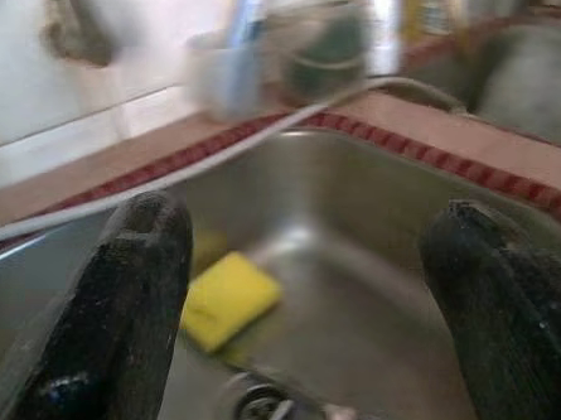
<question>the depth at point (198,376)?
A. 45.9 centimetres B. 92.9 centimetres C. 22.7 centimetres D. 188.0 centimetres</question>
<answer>A</answer>
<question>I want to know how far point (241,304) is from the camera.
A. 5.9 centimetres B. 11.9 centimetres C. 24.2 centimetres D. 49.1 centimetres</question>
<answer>D</answer>
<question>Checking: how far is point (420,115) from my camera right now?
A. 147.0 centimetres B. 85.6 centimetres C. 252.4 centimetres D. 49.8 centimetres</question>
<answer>D</answer>
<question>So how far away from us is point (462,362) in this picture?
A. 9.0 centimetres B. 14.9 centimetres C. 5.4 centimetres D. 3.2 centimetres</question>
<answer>A</answer>
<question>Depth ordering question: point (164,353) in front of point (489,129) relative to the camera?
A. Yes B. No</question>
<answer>A</answer>
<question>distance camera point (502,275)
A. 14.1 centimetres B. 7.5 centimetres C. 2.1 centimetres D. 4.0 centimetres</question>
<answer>B</answer>
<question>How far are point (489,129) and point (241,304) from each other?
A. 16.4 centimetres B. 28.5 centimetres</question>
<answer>B</answer>
